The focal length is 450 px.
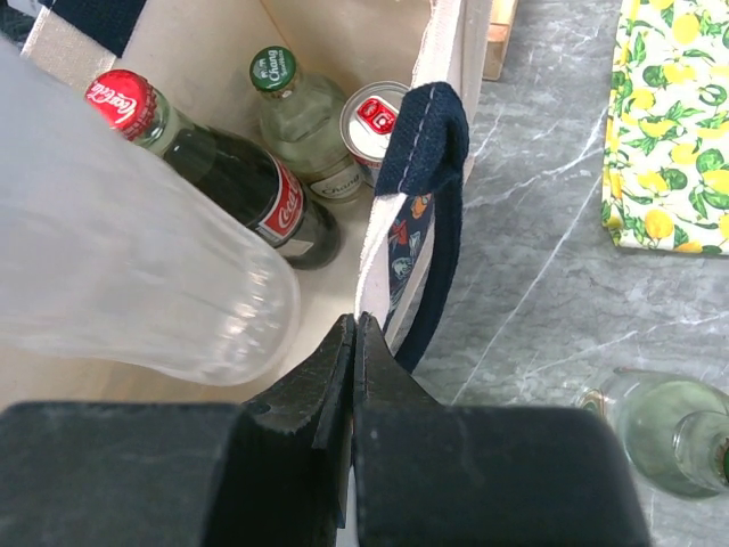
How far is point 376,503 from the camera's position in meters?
0.030

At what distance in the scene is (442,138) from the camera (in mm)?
132

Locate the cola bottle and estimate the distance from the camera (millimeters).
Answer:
[245,188], 237 millimeters

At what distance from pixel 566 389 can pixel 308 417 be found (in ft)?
1.092

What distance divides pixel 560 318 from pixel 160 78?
0.320m

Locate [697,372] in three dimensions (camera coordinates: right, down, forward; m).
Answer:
(0.246, 0.077, 0.336)

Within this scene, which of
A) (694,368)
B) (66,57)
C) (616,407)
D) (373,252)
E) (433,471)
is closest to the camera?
(433,471)

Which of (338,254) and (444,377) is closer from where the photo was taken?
(444,377)

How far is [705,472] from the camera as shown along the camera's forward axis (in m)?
0.193

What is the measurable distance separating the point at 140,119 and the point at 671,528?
1.384 ft

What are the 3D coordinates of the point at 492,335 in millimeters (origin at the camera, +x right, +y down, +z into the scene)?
(97, 53, 365)

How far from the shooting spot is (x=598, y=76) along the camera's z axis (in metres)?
0.382

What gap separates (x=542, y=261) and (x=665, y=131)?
14.3 cm

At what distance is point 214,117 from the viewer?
0.263 meters

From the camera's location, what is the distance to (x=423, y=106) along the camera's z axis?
129 mm

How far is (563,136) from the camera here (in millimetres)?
379

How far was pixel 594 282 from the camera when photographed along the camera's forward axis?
1.174 ft

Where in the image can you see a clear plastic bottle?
(127, 275)

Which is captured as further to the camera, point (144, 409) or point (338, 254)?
point (338, 254)
